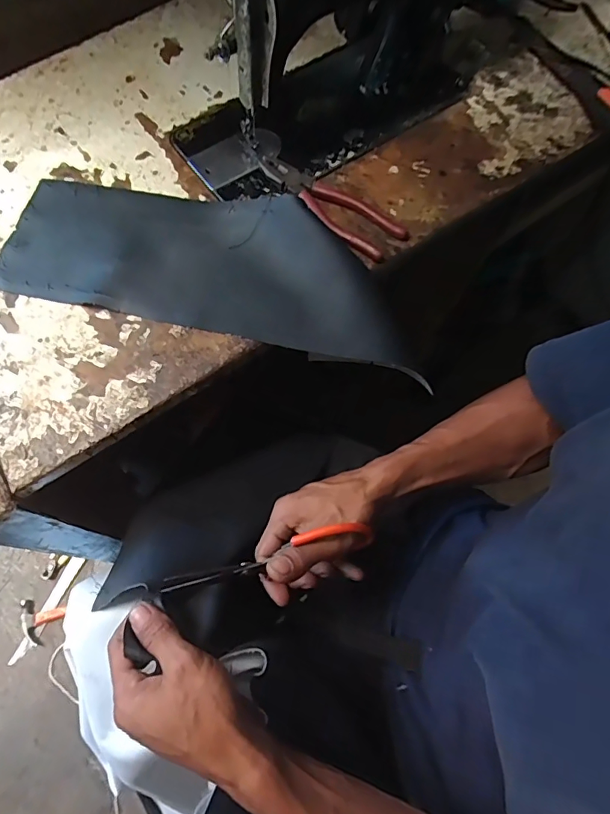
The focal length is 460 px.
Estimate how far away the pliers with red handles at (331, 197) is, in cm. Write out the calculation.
Endpoints: (280, 162), (400, 241)
Actual size: about 17.1 cm
Size in the image = sqrt((400 - 280)^2 + (241 - 162)^2) = 144 px
Distance from the camera = focal length * actual size / size in the image = 460 * 17.1 / 144 = 54.6 cm
